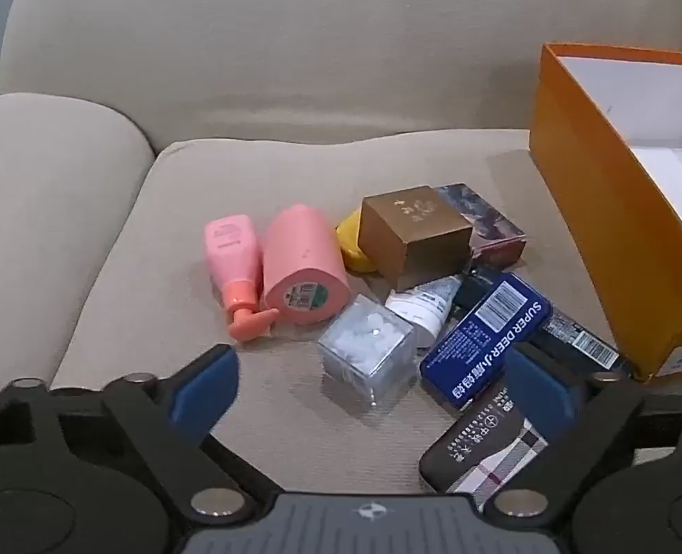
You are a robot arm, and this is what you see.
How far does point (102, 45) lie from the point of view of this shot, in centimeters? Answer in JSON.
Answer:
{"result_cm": 54.3}
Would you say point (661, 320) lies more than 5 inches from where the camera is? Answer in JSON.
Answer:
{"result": true}
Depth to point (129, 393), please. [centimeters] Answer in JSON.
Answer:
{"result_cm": 9.2}
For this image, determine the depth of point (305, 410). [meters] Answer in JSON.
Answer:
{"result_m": 0.333}
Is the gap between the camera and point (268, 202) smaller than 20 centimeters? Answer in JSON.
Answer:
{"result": false}
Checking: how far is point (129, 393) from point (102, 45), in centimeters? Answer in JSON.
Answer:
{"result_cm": 60.1}
